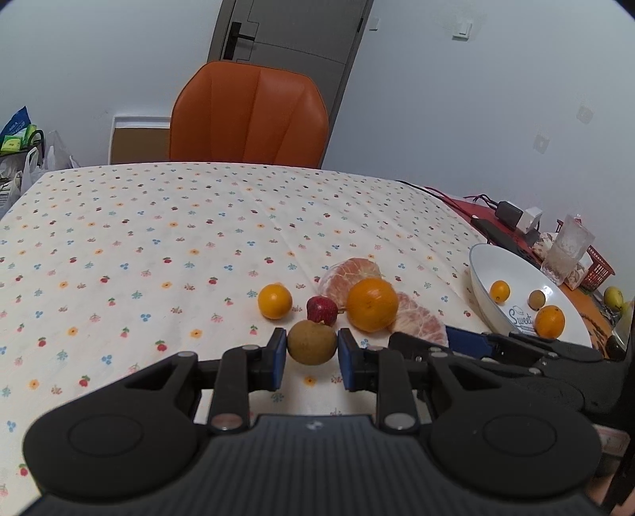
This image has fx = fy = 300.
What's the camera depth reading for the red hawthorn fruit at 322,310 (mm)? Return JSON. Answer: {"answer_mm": 197}
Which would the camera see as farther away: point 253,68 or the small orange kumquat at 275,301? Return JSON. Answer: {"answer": "point 253,68"}
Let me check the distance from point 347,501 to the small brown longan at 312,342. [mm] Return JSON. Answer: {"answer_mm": 109}
